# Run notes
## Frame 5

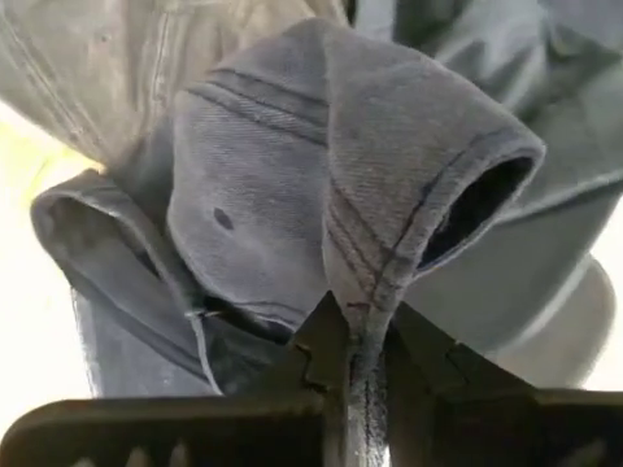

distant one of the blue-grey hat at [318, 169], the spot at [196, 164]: spot at [196, 164]
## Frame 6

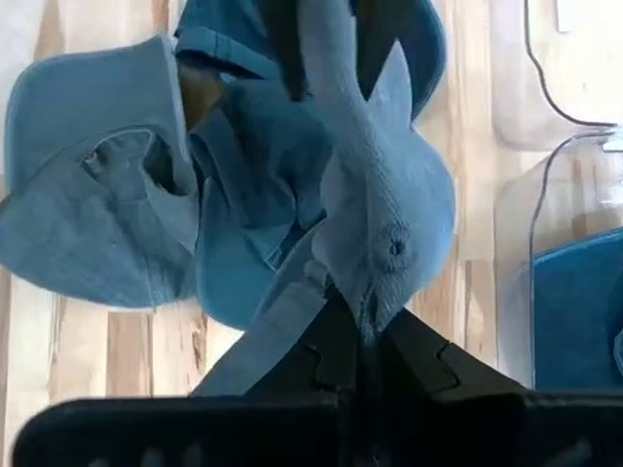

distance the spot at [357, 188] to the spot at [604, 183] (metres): 0.355
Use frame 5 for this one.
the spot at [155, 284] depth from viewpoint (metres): 0.182
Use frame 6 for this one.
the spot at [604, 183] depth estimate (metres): 0.356
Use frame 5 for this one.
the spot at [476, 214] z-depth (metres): 0.106
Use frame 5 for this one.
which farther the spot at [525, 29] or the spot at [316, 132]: spot at [525, 29]
